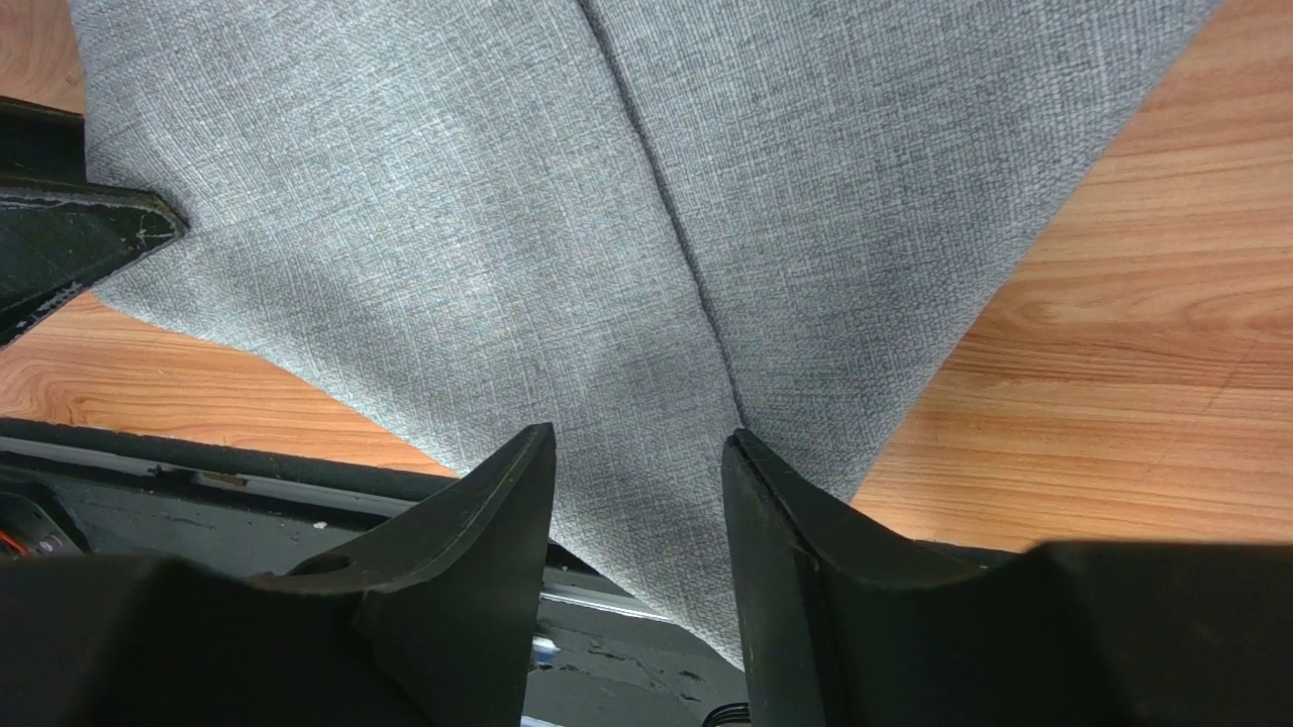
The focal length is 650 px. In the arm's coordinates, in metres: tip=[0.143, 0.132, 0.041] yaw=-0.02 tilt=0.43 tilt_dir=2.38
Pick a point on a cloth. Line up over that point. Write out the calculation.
Cloth: pixel (649, 223)
Where the gripper would land: (644, 420)
Error right in the picture: about -0.002 m
Error up in the picture: about 0.044 m
Picture right, in the arm's axes = (cos(yaw), sin(yaw)) = (cos(-0.02), sin(-0.02)) = (1.000, -0.020)
Picture up, in the arm's axes = (-sin(yaw), cos(yaw)) = (0.020, 1.000)
Move = error right * picture right + error up * picture up = -0.002 * (1.000, -0.020) + 0.044 * (0.020, 1.000) = (-0.001, 0.044) m
Goal = tip + move = (0.143, 0.132) + (-0.001, 0.044) = (0.142, 0.176) m
Distance to move = sqrt((-0.001)^2 + 0.044^2) = 0.044 m
Lined up before the move (within 0.02 m)? 0.044 >= 0.02, so no
